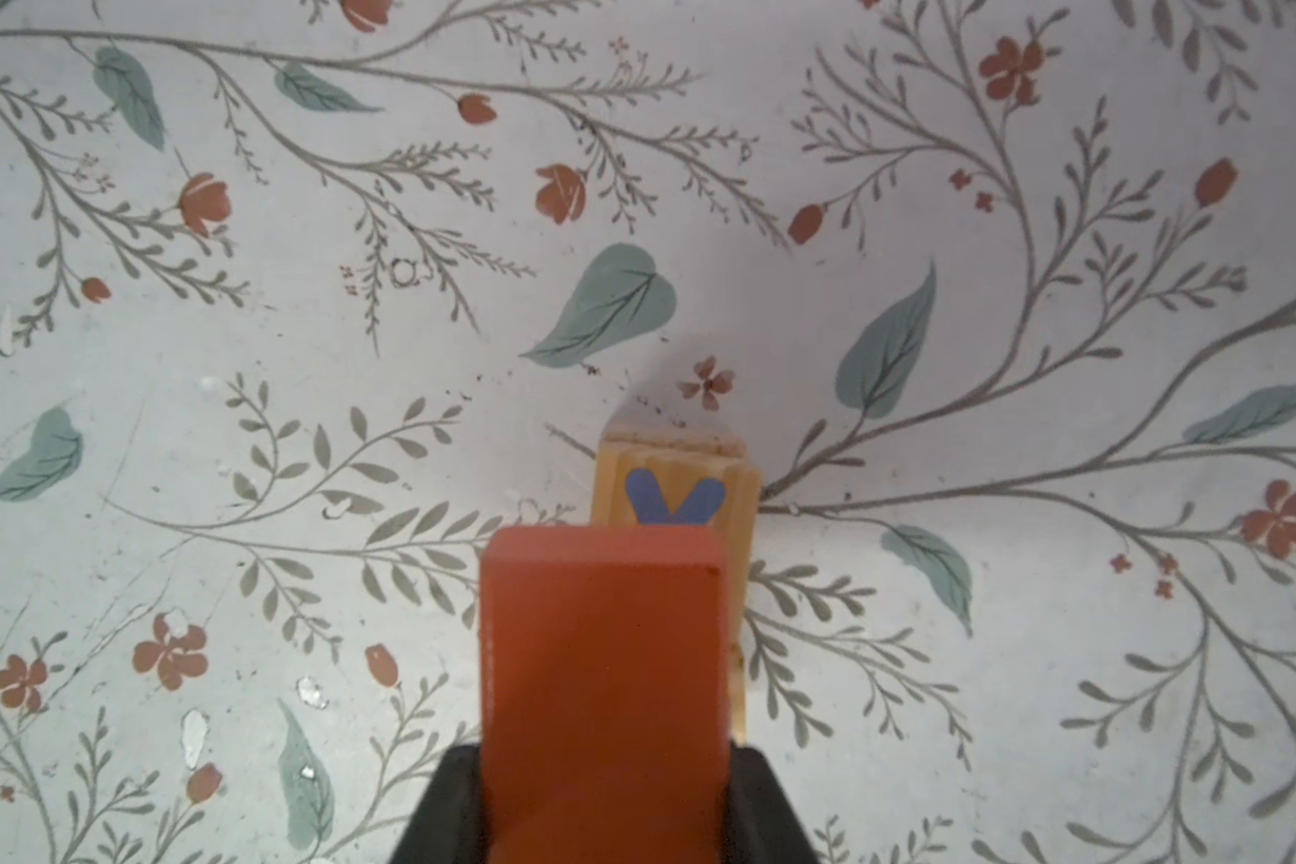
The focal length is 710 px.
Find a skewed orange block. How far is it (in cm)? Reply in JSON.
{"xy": [603, 607], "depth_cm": 8.0}
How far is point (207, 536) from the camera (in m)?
0.16
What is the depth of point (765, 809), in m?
0.08
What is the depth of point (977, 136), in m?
0.15
